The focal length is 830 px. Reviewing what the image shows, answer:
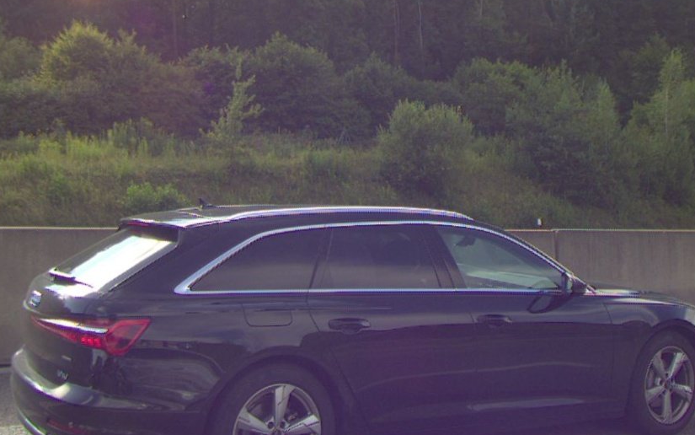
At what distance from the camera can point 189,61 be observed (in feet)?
142

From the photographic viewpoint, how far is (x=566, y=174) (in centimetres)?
4262

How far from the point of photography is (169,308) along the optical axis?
3.87m

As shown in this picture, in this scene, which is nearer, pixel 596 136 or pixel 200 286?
pixel 200 286

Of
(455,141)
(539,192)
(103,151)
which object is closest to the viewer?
(103,151)

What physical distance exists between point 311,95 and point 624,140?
17.5 meters

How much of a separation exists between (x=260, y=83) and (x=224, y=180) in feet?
40.2

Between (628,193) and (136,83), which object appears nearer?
(136,83)

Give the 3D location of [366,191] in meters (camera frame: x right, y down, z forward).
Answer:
(0.76, -1.09, 35.74)

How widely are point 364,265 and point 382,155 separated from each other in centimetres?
3369

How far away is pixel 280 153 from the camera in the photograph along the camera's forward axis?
3674 centimetres

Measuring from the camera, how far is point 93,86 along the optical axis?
38.5m

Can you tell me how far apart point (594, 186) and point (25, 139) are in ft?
93.9

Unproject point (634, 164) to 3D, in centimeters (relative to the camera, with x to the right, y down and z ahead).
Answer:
(1542, -272, 4541)

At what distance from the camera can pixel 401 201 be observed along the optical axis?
36884 millimetres

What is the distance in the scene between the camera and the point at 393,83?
160 feet

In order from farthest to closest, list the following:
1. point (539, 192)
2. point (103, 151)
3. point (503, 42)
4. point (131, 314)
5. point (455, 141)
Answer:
point (503, 42) → point (539, 192) → point (455, 141) → point (103, 151) → point (131, 314)

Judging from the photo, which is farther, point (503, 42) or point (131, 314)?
point (503, 42)

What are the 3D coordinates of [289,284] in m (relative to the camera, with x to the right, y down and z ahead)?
(-0.30, 0.33, 4.26)

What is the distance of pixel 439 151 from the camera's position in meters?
36.9

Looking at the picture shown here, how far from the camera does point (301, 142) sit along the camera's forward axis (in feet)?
138

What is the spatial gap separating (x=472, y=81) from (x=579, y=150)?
10467mm

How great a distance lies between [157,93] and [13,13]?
136 feet
